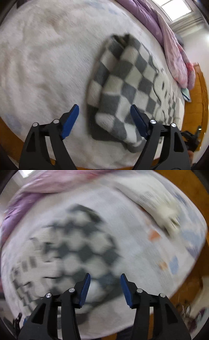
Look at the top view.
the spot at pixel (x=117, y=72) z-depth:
17.6 cm
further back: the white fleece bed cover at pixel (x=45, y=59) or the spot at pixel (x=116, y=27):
The spot at pixel (x=116, y=27)
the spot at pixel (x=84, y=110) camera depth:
15.8 cm
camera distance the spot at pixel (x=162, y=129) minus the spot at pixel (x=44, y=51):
-8.0 cm
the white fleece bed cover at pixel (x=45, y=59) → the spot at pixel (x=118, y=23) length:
31.6 cm
